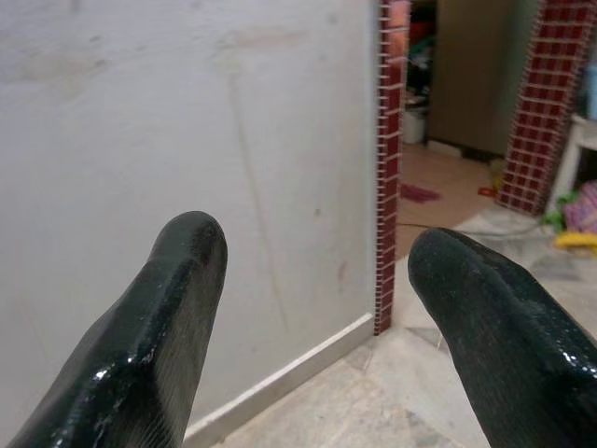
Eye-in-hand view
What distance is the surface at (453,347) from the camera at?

About 87 millimeters.

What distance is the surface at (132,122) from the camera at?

About 539 millimeters.

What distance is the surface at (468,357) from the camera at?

About 79 millimeters.

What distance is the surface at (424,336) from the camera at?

About 1113 millimeters.

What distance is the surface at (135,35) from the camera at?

About 498 millimeters.

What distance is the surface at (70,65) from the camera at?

About 473 millimeters.

